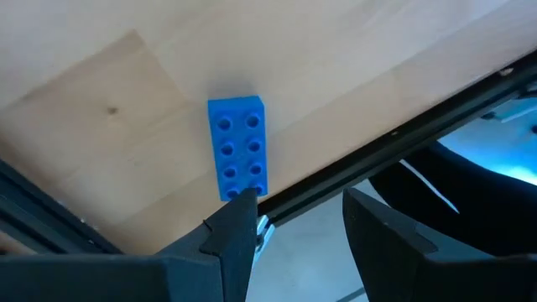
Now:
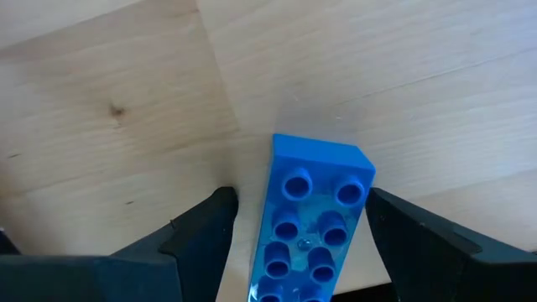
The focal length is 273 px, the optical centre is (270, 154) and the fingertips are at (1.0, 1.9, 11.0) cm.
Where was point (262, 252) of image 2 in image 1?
[219, 165]
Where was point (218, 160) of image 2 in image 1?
[181, 123]
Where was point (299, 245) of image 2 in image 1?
[237, 157]
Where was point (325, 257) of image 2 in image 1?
[253, 160]
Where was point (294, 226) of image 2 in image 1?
[230, 147]
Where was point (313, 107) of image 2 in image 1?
[225, 77]
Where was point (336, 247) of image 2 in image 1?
[256, 152]
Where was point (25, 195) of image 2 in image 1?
[69, 176]
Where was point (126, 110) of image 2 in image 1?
[117, 108]
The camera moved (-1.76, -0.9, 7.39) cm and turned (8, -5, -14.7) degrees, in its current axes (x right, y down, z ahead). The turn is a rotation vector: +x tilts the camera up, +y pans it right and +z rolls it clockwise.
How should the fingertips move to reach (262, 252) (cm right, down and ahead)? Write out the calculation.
Same point in image 1: (219, 165)
Lens distortion: small
Without the rotation = (219, 165) rotated by (-8, 5, 14.7) degrees = (237, 192)
Shift in y = 192 - 252 = -60 px
Pixels from centre = 192 - 154 = 38 px
Depth = (focal length × move down - pixels from centre × move ahead) / shift = (273 × (-0.9) - 38 × 7.39) / (-60) = (-245.7 - 280.82) / (-60) = -526.52 / (-60) = 8.8 cm
Right of the camera = (x - centre x) × depth / focal length = (262 - 270) × 8.8 / 273 = -0.3 cm
Down from the camera = (y - centre y) × depth / focal length = (252 - 154) × 8.8 / 273 = 3.2 cm
From the fingertips = (right, down, depth) - fingertips = (-0.3, 3.2, 8.8) - (1.0, 1.9, 11.0) = (-1.3, 1.3, -2.2) cm
Would closing now pinch that exact spot? yes
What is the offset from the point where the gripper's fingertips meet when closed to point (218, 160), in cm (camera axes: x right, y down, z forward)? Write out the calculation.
Same point in image 1: (181, 123)
Lens distortion: small
Without the rotation = (181, 123) rotated by (-8, 5, 14.7) degrees = (213, 143)
Shift in y = 143 - 160 = -17 px
Pixels from centre = 143 - 154 = -11 px
Depth = (focal length × move down - pixels from centre × move ahead) / shift = (273 × (-0.9) - (-11) × 7.39) / (-17) = (-245.7 - (-81.29)) / (-17) = -164.41 / (-17) = 9.7 cm
Right of the camera = (x - centre x) × depth / focal length = (218 - 270) × 9.7 / 273 = -1.8 cm
Down from the camera = (y - centre y) × depth / focal length = (160 - 154) × 9.7 / 273 = 0.2 cm
From the fingertips = (right, down, depth) - fingertips = (-1.8, 0.2, 9.7) - (1.0, 1.9, 11.0) = (-2.8, -1.7, -1.3) cm
Would closing now pinch that exact spot? no
